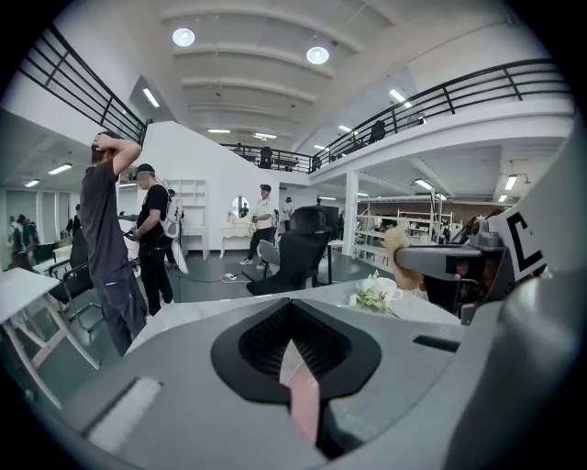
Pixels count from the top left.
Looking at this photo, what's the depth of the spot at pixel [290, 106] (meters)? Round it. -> ~4.3 m
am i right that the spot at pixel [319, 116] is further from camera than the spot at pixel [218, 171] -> yes
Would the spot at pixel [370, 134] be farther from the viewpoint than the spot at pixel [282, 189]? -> no
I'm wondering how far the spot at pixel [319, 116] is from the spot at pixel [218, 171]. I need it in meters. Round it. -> ~4.1 m
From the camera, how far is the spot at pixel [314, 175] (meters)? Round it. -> ~4.9 m
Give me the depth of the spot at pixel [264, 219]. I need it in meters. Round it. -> ~2.5 m
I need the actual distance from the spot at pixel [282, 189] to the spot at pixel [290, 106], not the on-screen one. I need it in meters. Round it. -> ~3.4 m
